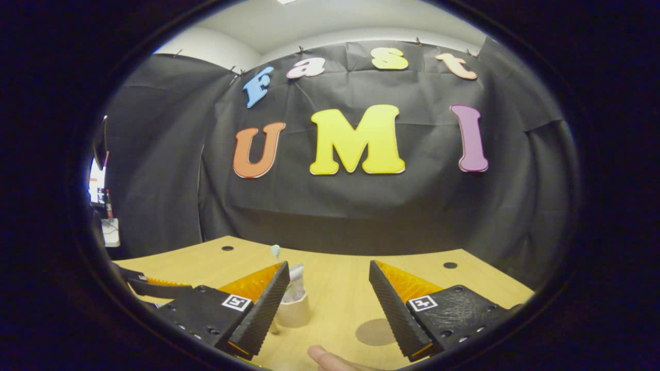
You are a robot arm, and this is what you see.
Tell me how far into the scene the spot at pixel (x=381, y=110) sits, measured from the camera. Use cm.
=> 55.4 cm
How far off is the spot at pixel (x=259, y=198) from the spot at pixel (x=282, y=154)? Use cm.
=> 24.5 cm
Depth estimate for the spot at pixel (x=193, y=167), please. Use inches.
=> 28.3 in
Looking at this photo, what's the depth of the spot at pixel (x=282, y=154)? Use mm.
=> 688 mm
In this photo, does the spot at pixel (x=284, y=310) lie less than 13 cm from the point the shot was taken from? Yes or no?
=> no
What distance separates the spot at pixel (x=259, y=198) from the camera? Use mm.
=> 695 mm
